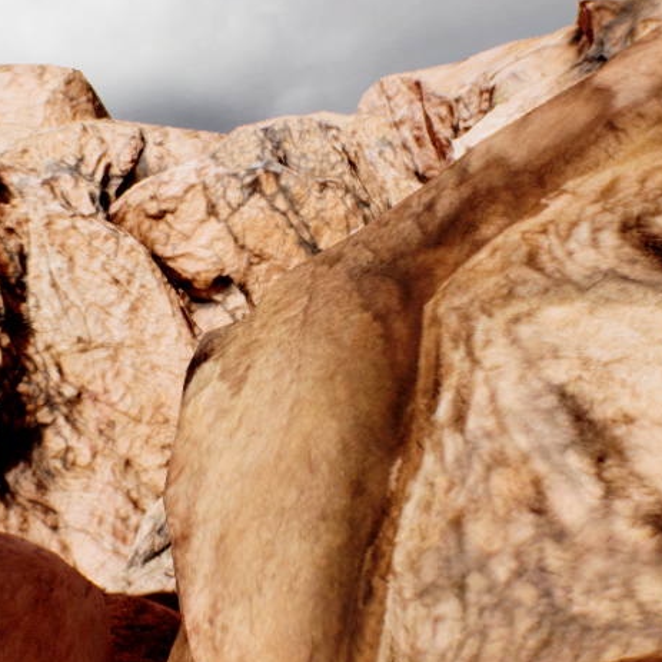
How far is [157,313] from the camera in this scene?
28455 millimetres

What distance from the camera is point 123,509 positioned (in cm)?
2178

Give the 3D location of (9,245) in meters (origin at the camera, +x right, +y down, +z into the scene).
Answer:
(-17.50, -4.66, 23.00)

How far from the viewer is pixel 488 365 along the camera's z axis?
4159 millimetres

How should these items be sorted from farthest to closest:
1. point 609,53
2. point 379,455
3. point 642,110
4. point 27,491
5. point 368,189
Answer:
1. point 368,189
2. point 609,53
3. point 27,491
4. point 642,110
5. point 379,455

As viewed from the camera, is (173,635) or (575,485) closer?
(575,485)

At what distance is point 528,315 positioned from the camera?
15.1 feet

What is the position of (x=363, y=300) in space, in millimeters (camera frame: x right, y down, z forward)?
(364, -370, 5404)

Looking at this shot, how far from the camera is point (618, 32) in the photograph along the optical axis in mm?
30621

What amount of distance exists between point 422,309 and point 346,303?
88 centimetres

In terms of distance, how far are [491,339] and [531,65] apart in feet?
132

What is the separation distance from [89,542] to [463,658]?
70.5 ft

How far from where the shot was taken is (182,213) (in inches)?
1236

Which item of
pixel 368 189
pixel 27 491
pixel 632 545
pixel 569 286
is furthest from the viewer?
pixel 368 189

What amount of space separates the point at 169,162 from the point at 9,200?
501 inches

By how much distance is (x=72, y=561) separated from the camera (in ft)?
62.3

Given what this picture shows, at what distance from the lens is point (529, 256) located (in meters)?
5.21

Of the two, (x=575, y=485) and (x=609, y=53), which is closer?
(x=575, y=485)

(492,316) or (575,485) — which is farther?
(492,316)

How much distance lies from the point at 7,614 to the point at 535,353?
22.3 ft

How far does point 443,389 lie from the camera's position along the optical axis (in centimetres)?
416

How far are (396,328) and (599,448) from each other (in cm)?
220

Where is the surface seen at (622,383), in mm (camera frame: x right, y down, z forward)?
(1919, 331, 3287)
